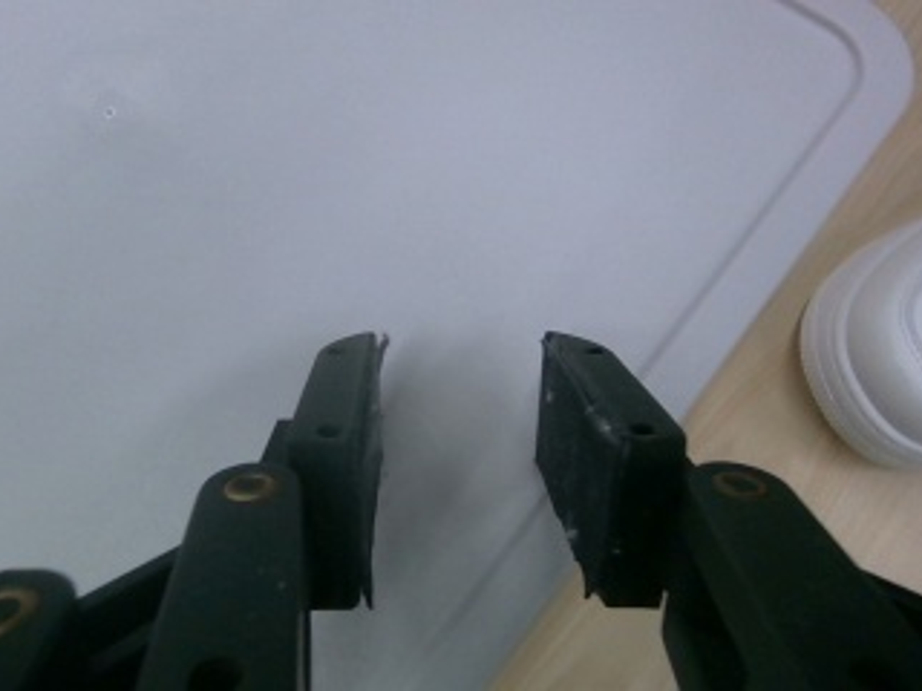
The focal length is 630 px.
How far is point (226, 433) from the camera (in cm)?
10.0
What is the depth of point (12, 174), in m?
0.133
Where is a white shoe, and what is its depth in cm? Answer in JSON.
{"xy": [906, 318], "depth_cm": 23.6}
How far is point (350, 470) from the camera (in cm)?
6.9
